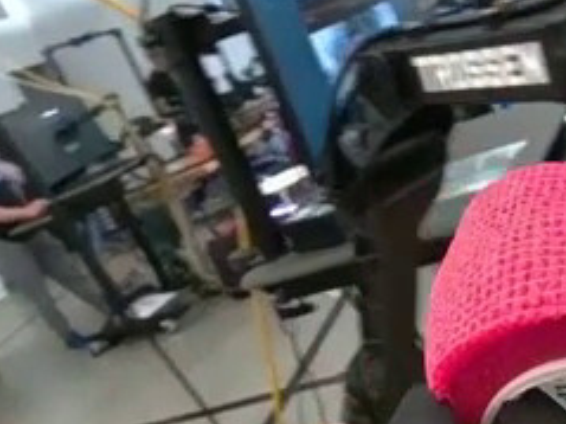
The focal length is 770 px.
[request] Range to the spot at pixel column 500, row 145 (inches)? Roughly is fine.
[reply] 49
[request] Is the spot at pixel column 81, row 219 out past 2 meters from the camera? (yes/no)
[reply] Yes
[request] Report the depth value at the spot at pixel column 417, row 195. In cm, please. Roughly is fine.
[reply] 52
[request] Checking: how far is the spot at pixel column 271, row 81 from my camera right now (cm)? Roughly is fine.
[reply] 101
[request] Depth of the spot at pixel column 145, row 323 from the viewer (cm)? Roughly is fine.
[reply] 448
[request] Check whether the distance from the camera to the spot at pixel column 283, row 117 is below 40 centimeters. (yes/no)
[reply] No
